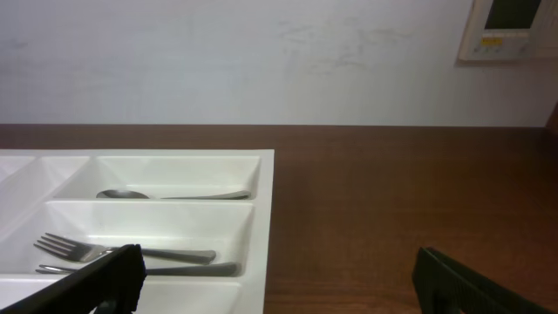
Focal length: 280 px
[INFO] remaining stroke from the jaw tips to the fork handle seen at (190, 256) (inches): 6.3
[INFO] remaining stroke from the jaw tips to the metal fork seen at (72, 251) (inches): 6.5
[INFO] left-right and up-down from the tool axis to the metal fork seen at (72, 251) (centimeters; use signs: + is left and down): (+22.6, +15.3)
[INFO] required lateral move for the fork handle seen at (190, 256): left
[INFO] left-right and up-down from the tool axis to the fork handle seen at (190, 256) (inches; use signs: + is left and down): (+3.7, +6.1)
